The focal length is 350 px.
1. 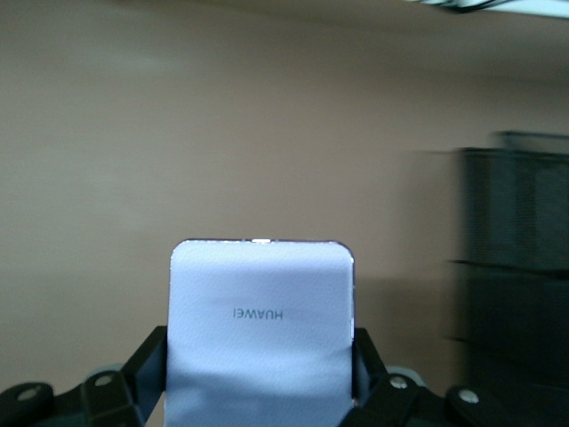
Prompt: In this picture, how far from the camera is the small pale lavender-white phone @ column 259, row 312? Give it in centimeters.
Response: The small pale lavender-white phone @ column 259, row 312 sits 13.7 cm from the camera.

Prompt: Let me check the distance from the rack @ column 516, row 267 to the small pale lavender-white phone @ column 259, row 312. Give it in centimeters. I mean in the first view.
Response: The distance from the rack @ column 516, row 267 to the small pale lavender-white phone @ column 259, row 312 is 27.1 cm.

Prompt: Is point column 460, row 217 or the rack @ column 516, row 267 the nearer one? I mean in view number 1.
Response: Between point column 460, row 217 and the rack @ column 516, row 267, the one more in the foreground is the rack @ column 516, row 267.

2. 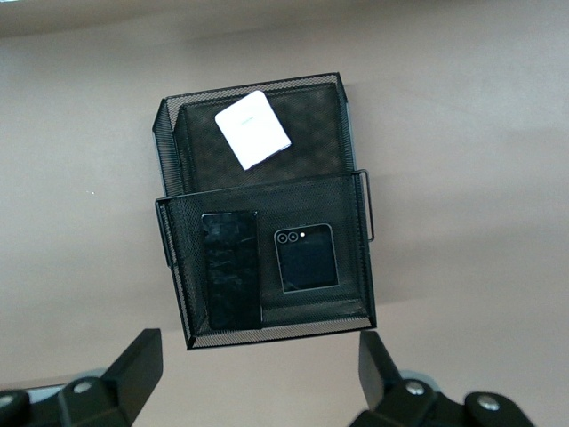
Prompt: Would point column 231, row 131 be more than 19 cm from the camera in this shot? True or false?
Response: true

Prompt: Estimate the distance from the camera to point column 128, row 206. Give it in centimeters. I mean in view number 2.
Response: The scene depth at point column 128, row 206 is 57.0 cm.

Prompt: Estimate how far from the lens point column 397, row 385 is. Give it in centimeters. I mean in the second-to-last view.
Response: From the lens, point column 397, row 385 is about 10.7 cm away.

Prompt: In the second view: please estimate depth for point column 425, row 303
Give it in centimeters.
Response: The camera sees point column 425, row 303 at a depth of 58.2 cm.

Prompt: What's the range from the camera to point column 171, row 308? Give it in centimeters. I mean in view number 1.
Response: The distance between the camera and point column 171, row 308 comes out to 14.2 cm.

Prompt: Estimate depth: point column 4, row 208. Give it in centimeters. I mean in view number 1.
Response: Looking through the camera, point column 4, row 208 is about 34.9 cm away.

